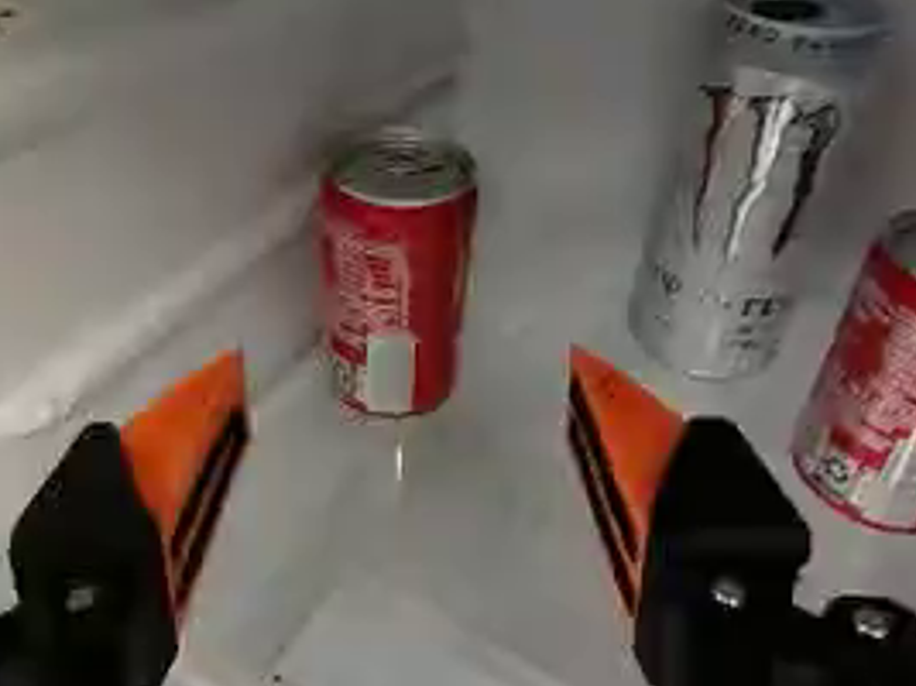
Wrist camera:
Suppose the tall silver can at [753, 190] is centered in the frame; which way should the camera turn to center the small red can at [399, 276] instead, left or right? Left.
The arm sets a ruler down so it separates the tall silver can at [753, 190] from the small red can at [399, 276]. Which side of the ruler is the small red can at [399, 276] on in the image, left or right? Left.
